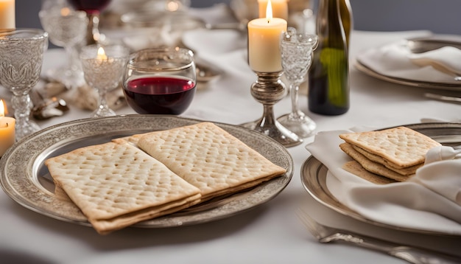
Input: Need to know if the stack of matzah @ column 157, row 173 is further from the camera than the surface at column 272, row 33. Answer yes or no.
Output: No.
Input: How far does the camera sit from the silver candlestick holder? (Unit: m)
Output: 1.218 metres.
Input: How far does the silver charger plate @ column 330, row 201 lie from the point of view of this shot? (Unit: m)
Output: 0.965 metres.
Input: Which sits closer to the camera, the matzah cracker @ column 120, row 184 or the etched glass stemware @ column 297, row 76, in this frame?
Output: The matzah cracker.
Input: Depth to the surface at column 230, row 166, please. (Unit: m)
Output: 1.019 metres.
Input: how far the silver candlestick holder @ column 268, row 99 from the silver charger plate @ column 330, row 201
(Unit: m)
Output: 0.286 metres.
